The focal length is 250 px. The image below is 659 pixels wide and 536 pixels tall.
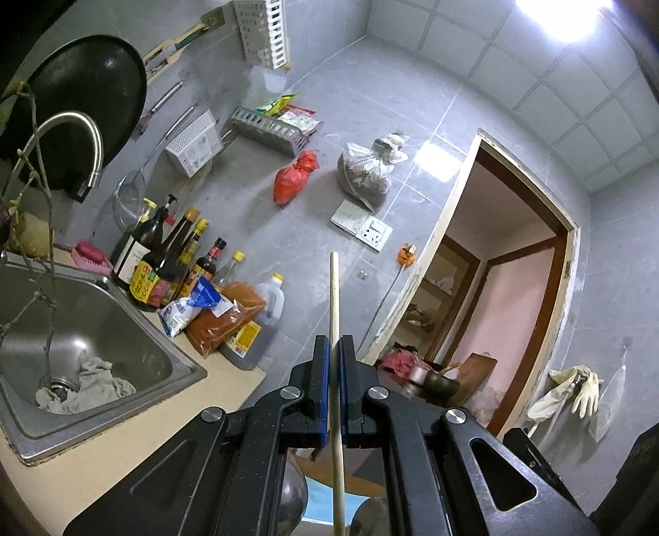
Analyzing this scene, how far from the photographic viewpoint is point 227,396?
40.5 centimetres

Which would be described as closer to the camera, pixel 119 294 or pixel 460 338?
pixel 119 294

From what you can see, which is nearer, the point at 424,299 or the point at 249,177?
the point at 249,177

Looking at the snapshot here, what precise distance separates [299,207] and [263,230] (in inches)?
4.91

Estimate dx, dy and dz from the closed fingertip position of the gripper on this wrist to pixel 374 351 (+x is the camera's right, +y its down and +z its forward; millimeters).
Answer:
(125, 177, 575)

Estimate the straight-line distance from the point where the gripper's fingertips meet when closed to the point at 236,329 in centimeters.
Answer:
49.2

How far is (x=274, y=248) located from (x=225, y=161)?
1.204 ft

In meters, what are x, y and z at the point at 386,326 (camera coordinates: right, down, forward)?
(0.160, 0.140, 0.715)

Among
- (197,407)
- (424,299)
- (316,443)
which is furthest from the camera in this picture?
(424,299)

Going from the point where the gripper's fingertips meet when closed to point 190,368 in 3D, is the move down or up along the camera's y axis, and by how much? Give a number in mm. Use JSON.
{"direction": "down", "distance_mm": 136}

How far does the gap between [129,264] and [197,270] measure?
0.632 feet

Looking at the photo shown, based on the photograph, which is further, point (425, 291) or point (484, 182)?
point (425, 291)

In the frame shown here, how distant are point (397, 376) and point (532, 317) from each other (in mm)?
976

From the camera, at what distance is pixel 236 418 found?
0.063 m

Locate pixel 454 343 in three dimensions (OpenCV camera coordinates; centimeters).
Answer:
(99.0, 52.2, 182.1)

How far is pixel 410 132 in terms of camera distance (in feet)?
2.619

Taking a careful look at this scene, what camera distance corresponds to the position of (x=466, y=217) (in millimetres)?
2019

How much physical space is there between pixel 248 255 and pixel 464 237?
6.679ft

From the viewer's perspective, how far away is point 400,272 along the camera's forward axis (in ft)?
2.395

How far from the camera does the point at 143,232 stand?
0.483 m

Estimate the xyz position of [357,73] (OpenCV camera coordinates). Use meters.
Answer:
(0.117, -0.894, 0.834)

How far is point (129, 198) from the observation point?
466mm

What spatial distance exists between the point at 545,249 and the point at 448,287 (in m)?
0.964

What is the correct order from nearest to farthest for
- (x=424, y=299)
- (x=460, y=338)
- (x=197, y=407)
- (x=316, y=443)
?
1. (x=316, y=443)
2. (x=197, y=407)
3. (x=460, y=338)
4. (x=424, y=299)

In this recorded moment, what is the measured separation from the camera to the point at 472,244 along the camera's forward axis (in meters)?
2.069

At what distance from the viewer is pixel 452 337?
6.186ft

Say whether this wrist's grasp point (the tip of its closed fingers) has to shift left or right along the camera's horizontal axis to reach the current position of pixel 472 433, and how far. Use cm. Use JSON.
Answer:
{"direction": "right", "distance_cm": 3.8}
